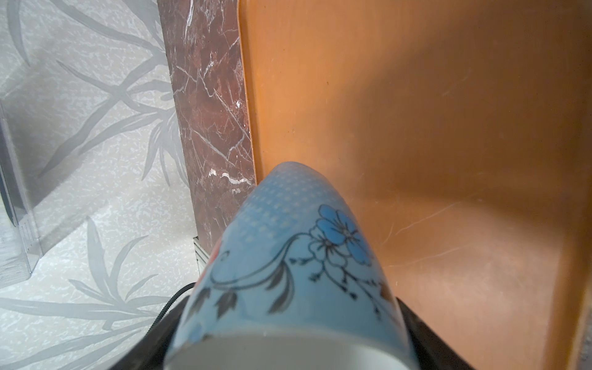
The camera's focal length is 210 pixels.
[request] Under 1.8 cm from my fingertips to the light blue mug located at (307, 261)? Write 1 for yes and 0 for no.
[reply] 0
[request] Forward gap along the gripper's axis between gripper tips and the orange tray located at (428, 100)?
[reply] Approximately 7.4 cm
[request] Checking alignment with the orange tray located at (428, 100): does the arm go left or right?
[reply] Right
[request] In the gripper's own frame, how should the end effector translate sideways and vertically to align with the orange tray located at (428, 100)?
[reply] 8.8 cm right and 7.4 cm up
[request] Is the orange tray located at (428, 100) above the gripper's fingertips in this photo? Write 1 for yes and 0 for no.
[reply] 1
